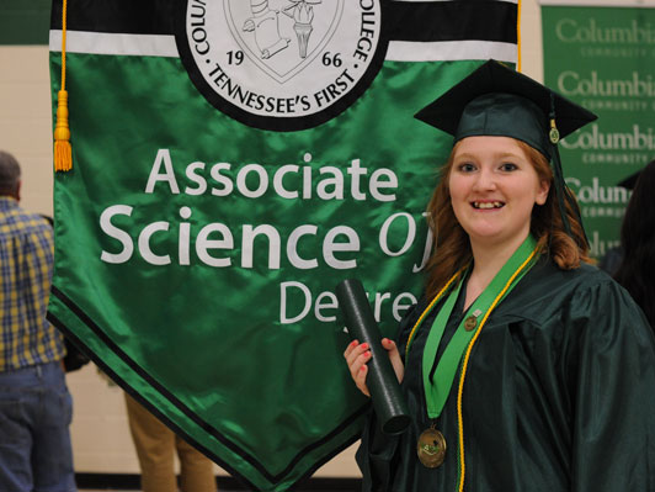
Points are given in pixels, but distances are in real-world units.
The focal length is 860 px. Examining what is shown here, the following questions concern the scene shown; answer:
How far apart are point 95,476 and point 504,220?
3562 mm

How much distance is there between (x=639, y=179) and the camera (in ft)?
6.68

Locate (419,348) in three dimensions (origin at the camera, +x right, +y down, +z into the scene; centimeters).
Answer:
(17, 19, 159)

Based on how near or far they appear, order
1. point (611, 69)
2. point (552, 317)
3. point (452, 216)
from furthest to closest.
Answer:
point (611, 69)
point (452, 216)
point (552, 317)

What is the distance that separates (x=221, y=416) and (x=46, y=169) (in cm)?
306

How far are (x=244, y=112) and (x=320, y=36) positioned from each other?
23cm

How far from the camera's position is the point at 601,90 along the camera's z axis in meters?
4.29

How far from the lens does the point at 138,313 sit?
178 cm

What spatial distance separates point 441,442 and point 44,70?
11.8 ft

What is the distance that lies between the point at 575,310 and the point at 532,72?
126 inches

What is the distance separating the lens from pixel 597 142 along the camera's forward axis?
4301 mm

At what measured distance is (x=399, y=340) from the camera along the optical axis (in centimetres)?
171

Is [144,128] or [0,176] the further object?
[0,176]

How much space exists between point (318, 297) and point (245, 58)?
0.52 meters

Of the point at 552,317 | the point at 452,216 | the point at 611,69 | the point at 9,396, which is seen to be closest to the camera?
the point at 552,317

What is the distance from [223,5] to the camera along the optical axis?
1.79 m

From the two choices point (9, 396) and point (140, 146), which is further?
point (9, 396)

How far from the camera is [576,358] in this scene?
141 cm

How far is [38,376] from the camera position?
10.3 ft

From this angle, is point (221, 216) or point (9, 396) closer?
point (221, 216)

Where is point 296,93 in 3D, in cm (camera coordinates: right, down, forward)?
(-7, -32, 181)

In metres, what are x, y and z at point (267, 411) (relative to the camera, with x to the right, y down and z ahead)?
(-0.12, 0.34, 1.79)

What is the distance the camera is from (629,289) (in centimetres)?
197
